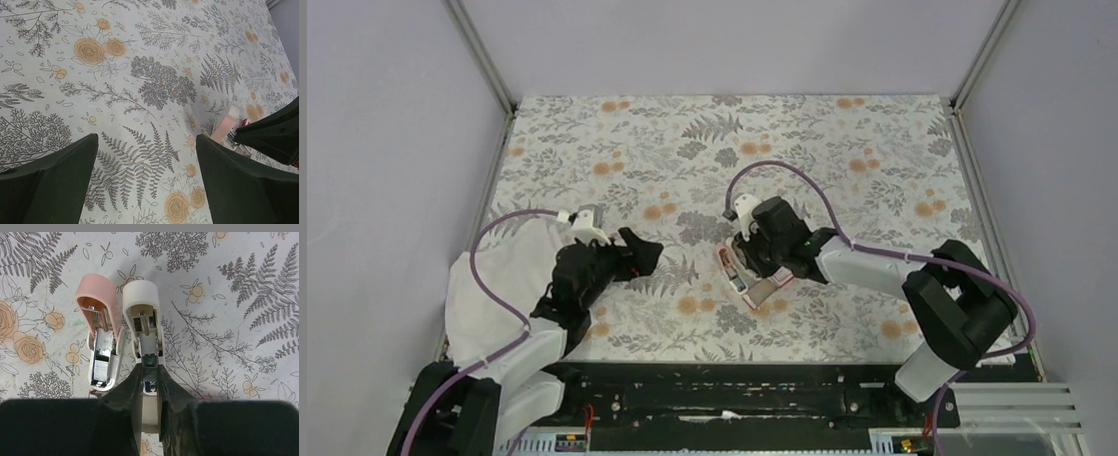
(1) More than 70mm between the camera and the spot at (225, 244)? Answer yes or no.
Solution: Yes.
(2) does the desk at (243, 302) sit further than 70mm away from the lens
Answer yes or no.
Solution: Yes.
(3) I need the actual distance from the spot at (288, 269) to the spot at (287, 393), not the on-screen one. [millimeters]
Solution: 120mm.
(4) quick q: the stapler at (140, 332) under 200mm from the cam? Answer yes or no.
Solution: Yes.
(5) What's the range from the camera to the spot at (14, 246) in millimeters?
Solution: 162mm.
(6) Find the distance between the spot at (287, 393) and the camera. [millimeters]
Solution: 182mm.
(7) Range to the spot at (231, 291) in millimeters?
Solution: 167mm.
